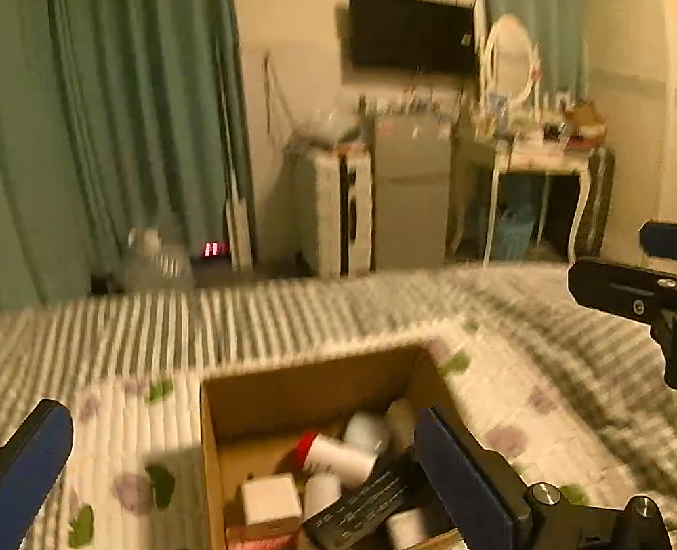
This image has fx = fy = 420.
What's the length of the vector from pixel (352, 22) to pixel (204, 21)? [metres] 0.74 m
Please compare pixel (484, 108) and pixel (308, 493) and say which is nearer to the camera. pixel (308, 493)
Estimate how far from the lens pixel (352, 22) is. [metres] 1.83 m
Pixel (227, 441): more than 0.2 m from the lens or not? yes
How far from the camera would you say pixel (204, 21) is? [metres] 1.76 m
Check if pixel (537, 283) is closer to camera than pixel (286, 271). yes
